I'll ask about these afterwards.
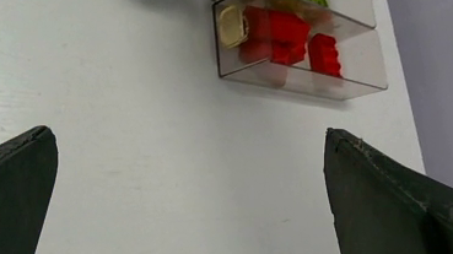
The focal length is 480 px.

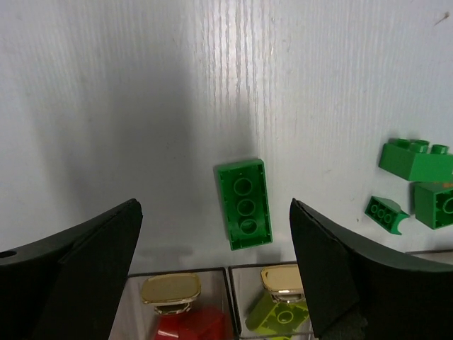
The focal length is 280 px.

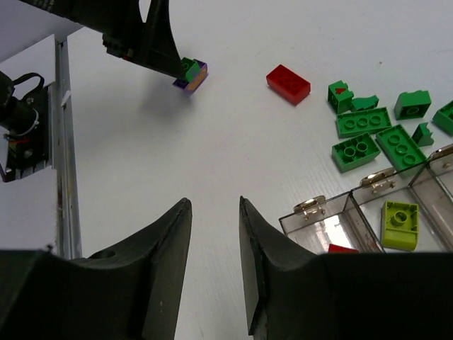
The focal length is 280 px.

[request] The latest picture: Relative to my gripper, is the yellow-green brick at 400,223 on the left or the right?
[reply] Right
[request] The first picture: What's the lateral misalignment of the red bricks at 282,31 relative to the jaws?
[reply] Right by 8 cm
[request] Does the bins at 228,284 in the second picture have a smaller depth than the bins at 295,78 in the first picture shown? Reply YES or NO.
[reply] YES
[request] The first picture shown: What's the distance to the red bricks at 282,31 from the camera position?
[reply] 49 cm
